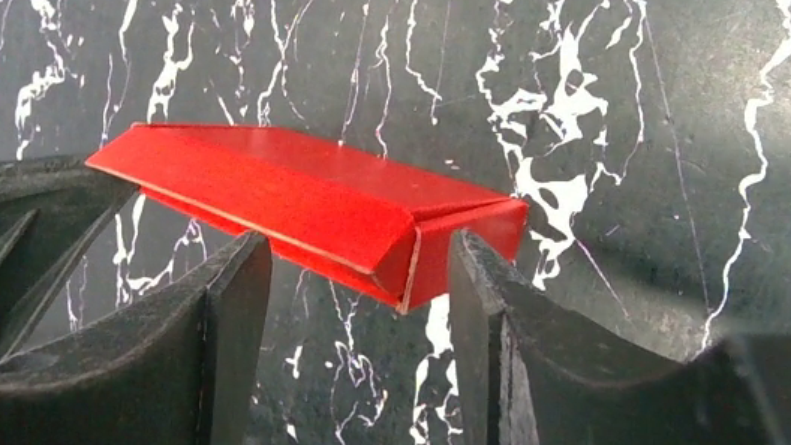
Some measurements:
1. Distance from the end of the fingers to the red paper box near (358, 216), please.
1.3 inches
